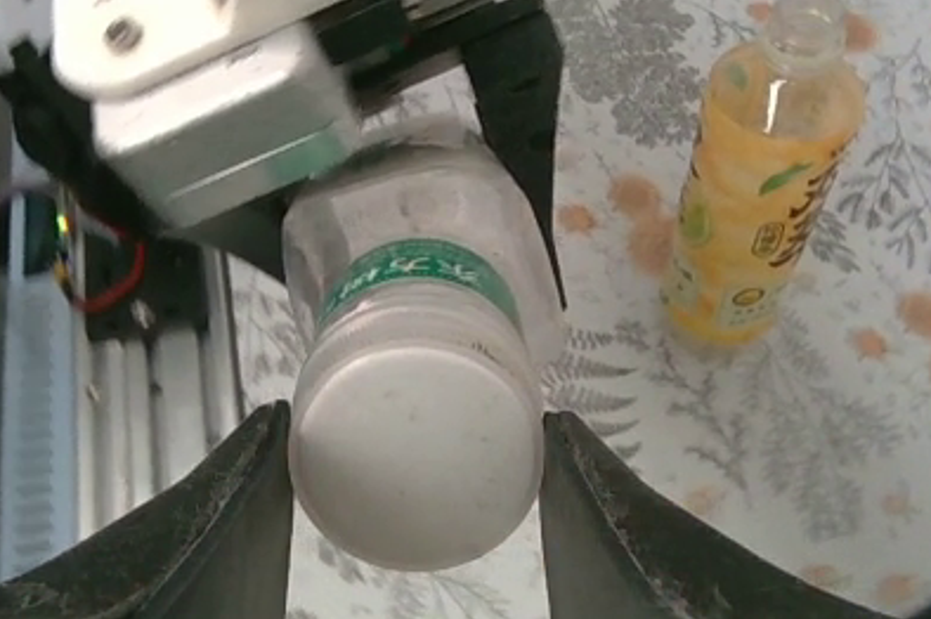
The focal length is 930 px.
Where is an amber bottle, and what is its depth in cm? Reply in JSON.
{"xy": [759, 206], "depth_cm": 38.9}
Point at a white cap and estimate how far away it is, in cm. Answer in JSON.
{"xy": [405, 483], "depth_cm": 13.8}
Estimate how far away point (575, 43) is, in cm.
63.6
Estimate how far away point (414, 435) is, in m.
0.136
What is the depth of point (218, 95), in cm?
15.2
